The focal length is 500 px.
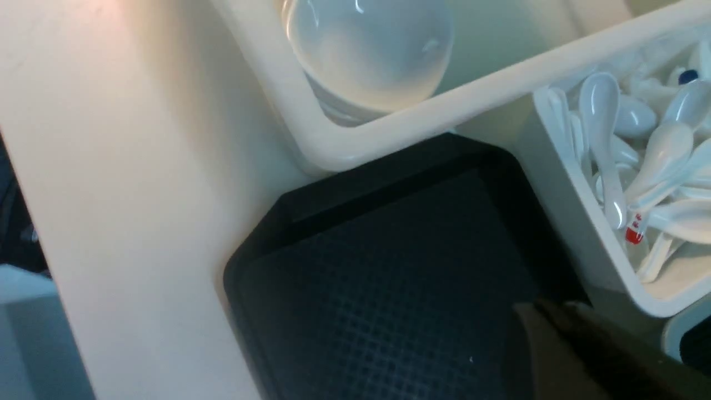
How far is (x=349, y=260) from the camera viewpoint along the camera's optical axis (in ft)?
1.46

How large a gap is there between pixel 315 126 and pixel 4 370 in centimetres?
55.5

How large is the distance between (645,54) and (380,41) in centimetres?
29.2

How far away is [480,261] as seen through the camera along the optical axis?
0.48 m

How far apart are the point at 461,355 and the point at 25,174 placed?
0.39 meters

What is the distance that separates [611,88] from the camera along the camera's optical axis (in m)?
0.49

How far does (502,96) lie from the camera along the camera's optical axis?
373 millimetres

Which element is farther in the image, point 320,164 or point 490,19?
point 490,19

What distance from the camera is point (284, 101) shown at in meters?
0.32

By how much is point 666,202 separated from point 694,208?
2.3 cm

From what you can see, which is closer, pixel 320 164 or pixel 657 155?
pixel 320 164

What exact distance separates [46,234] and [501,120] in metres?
0.41

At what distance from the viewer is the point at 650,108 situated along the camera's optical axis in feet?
1.68

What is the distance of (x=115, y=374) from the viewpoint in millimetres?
377

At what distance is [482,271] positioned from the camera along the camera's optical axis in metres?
0.48

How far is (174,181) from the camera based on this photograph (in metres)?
0.43

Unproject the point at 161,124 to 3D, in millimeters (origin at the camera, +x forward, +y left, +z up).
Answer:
(440, 177, 73)

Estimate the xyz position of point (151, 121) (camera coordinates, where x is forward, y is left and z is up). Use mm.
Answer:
(438, 185, 76)

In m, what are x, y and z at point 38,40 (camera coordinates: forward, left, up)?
(0.431, 0.280, 0.145)

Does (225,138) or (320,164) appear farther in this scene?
(225,138)

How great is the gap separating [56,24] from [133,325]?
0.27m
